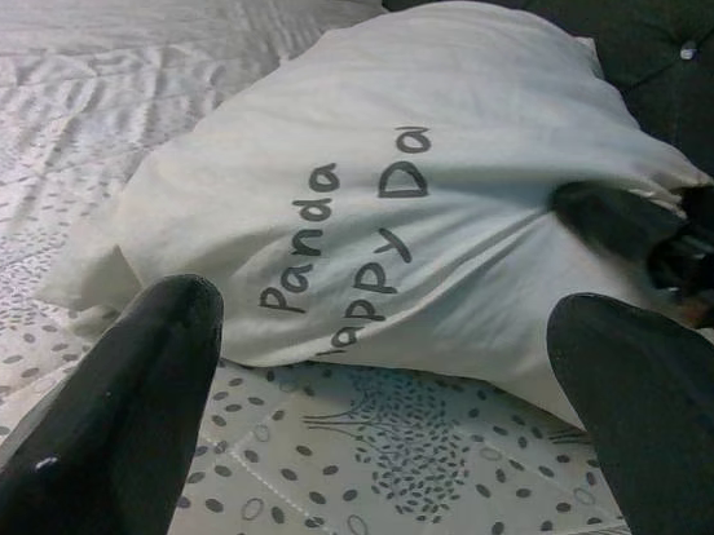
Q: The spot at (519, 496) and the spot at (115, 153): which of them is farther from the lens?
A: spot at (115, 153)
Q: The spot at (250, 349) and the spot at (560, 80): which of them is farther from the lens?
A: spot at (560, 80)
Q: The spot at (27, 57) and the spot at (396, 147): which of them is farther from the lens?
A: spot at (27, 57)
